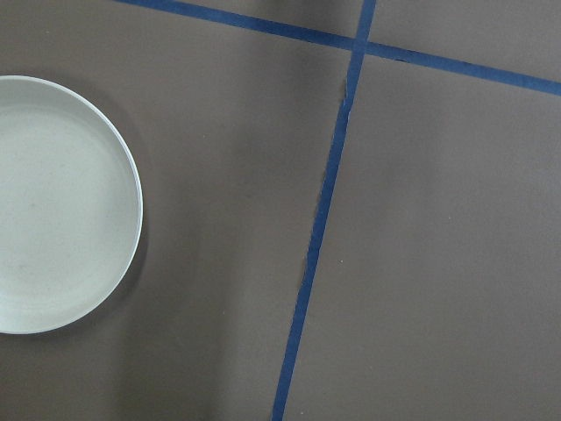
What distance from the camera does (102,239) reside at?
340 millimetres

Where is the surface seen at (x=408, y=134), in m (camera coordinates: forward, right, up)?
(0.334, 0.105, 0.061)

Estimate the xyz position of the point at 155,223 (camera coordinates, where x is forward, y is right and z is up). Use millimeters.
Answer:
(346, -108, -12)

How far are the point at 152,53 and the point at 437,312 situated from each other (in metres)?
0.32

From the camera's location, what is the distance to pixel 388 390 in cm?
34.8

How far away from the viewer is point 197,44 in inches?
13.12

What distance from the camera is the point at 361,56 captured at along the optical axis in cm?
33.1

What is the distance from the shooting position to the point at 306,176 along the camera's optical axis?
33.8 cm

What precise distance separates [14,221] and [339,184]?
0.910ft

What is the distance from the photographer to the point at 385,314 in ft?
1.13

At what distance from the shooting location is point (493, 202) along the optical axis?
33.6 cm

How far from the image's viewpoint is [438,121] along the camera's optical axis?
333 millimetres

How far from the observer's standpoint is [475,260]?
0.34 meters

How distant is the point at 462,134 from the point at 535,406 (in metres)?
0.24

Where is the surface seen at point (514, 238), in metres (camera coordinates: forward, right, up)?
(0.338, 0.195, -0.024)

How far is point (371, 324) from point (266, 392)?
108 mm

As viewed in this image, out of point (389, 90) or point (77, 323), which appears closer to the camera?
point (389, 90)

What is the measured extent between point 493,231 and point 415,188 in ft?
0.24

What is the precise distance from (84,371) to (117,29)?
0.963 ft
